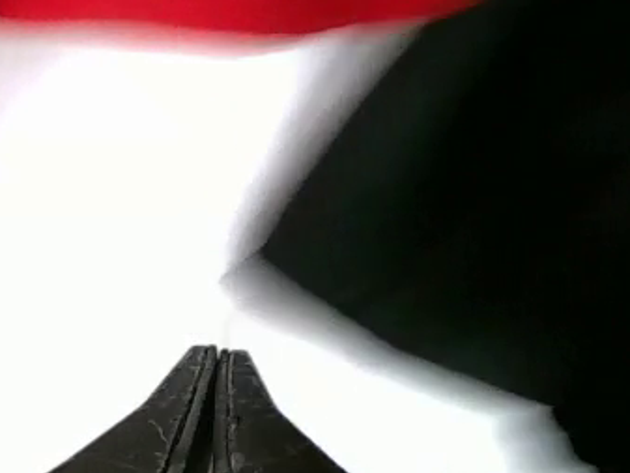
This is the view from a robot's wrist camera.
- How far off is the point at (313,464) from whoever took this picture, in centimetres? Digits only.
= 8.3
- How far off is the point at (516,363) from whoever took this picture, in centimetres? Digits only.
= 15.1
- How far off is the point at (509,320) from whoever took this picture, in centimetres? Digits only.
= 14.6
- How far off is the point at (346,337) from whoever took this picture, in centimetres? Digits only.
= 15.4
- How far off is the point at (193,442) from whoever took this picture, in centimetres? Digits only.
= 9.1
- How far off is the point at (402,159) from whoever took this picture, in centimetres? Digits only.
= 12.9
